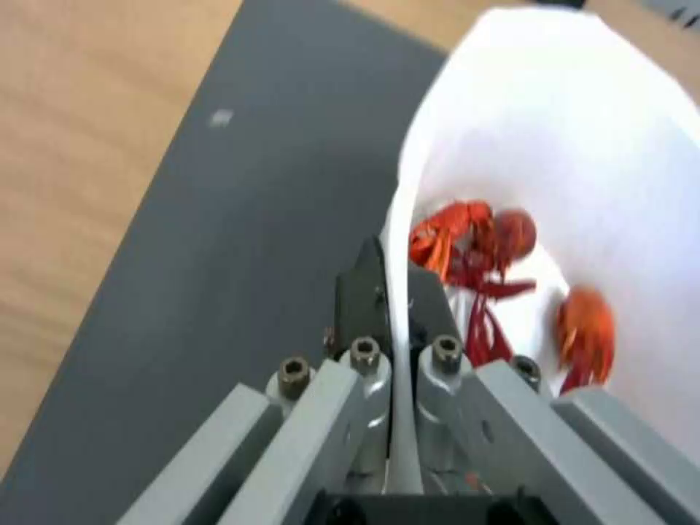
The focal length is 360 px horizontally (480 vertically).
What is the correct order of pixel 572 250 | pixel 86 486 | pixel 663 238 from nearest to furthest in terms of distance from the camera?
pixel 86 486 < pixel 663 238 < pixel 572 250

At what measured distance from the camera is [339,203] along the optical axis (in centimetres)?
26.6

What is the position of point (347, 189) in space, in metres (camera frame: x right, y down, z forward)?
(0.000, -0.044, 0.272)

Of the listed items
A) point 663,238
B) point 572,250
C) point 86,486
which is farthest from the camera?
point 572,250

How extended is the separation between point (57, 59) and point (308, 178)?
0.19 metres

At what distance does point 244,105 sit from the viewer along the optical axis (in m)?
0.28

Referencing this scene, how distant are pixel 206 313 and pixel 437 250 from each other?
0.14m

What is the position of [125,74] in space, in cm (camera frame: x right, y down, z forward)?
(-16.8, -10.9, 26.6)

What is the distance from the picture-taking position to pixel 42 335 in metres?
0.19

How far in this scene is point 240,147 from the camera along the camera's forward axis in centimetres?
26.4

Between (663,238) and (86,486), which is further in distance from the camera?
(663,238)

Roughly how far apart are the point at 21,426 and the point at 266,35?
0.27 meters

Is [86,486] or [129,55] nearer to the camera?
[86,486]

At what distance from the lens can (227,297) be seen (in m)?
0.22

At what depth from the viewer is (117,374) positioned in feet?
0.62

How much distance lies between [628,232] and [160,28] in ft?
1.18

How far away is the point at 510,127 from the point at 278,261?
0.16m

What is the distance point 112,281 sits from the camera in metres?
0.21

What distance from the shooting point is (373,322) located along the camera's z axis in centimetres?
11.5

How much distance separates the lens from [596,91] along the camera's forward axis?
191 mm

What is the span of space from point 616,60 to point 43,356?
320 mm

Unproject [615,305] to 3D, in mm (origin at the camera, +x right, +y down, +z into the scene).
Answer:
(169, 19, 223)
